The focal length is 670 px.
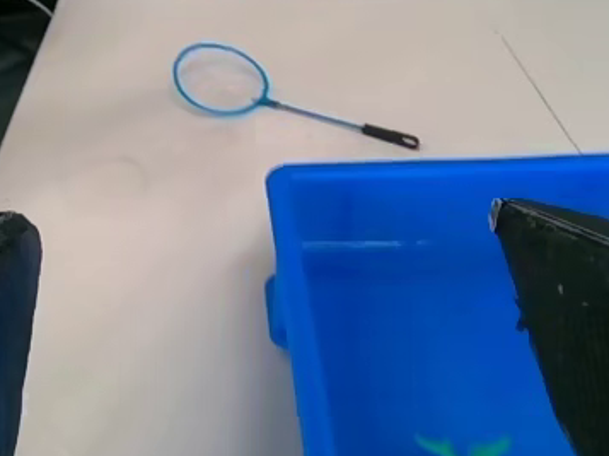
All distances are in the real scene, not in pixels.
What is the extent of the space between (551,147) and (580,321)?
433mm

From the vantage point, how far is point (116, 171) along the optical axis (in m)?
0.432

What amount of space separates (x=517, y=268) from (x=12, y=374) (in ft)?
0.229

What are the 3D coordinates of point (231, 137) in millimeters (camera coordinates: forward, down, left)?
(466, -64, 52)

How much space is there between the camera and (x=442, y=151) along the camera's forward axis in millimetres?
475

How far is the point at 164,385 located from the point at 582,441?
0.261 meters

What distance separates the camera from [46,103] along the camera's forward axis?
47.5 cm

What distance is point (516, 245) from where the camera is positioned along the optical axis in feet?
0.329

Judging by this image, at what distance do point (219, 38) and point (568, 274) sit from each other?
510 millimetres

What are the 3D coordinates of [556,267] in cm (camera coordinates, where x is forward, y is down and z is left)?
(8.8, 0.5, -3.1)

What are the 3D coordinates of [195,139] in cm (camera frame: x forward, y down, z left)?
(46.2, -6.2, 7.7)

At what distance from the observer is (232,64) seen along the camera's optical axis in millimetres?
530

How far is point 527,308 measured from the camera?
0.097 meters

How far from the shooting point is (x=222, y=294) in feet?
1.174

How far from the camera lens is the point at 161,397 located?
315 millimetres

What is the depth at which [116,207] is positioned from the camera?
1.337 feet

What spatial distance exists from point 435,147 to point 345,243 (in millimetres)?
151
